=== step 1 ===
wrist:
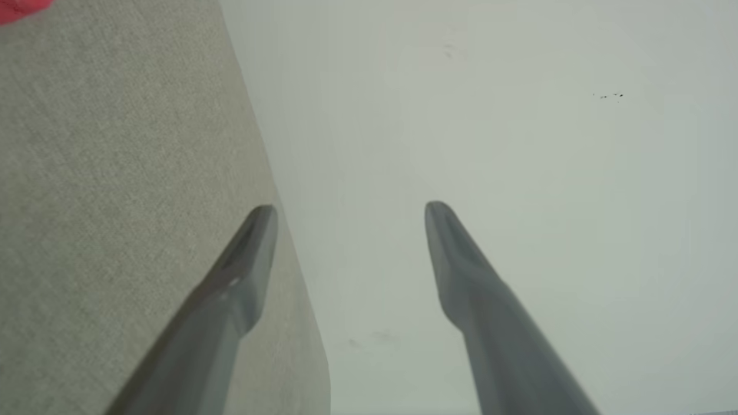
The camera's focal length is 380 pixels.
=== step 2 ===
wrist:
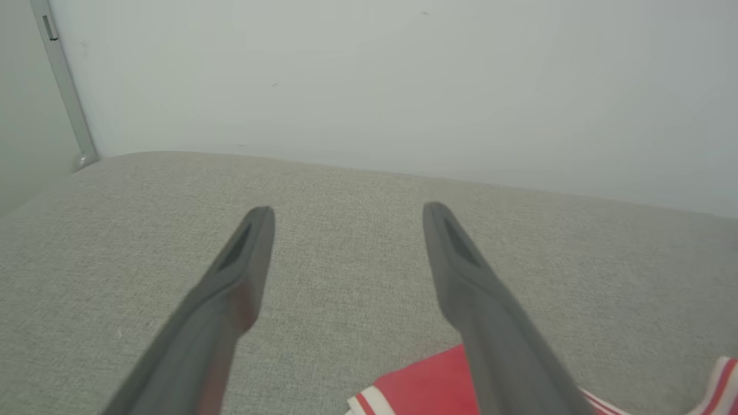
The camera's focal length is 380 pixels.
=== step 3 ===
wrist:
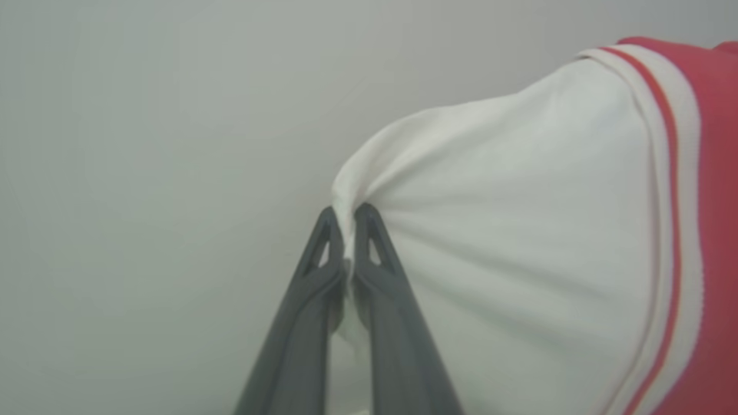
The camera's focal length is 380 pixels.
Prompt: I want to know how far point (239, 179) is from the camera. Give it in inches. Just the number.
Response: 15.0

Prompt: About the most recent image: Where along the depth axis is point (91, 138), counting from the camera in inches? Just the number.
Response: 13.2

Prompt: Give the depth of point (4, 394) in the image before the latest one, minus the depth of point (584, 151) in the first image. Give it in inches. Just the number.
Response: -17.6

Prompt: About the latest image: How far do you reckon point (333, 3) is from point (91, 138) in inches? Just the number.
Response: 9.9

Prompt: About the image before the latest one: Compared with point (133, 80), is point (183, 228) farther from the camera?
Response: No

